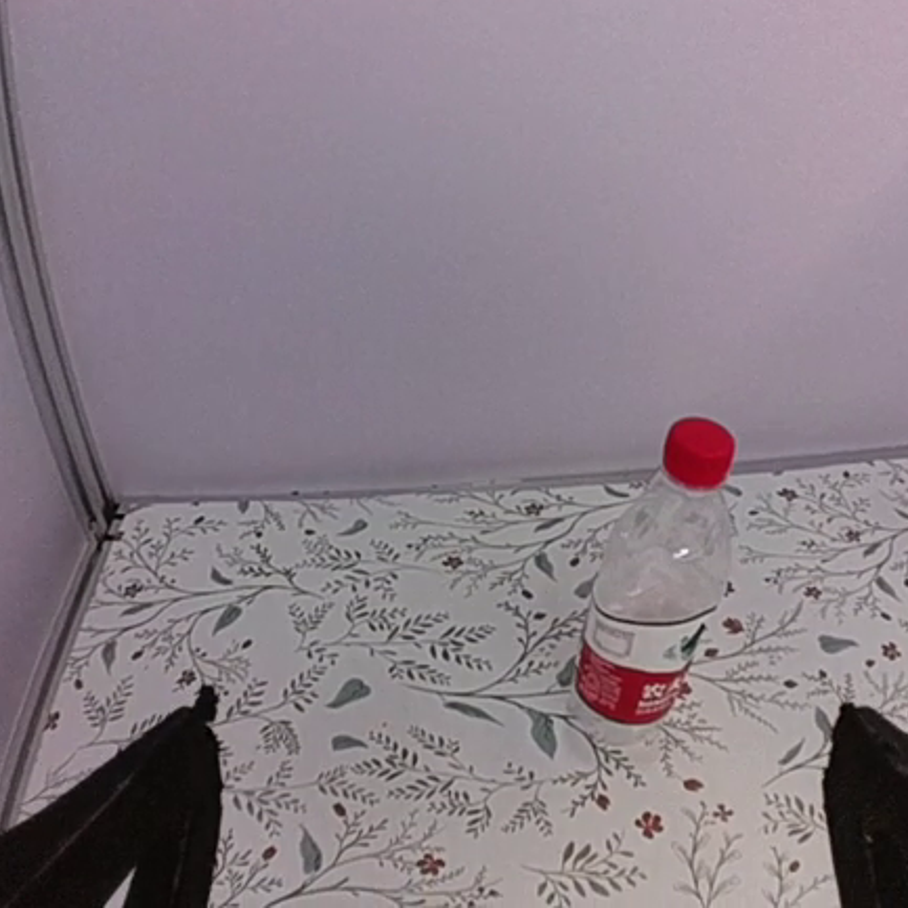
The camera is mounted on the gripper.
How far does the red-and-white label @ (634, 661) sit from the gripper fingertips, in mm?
roughly 284 millimeters

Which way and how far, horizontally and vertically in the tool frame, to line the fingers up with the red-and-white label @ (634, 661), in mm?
right 59 millimeters, then down 193 millimeters

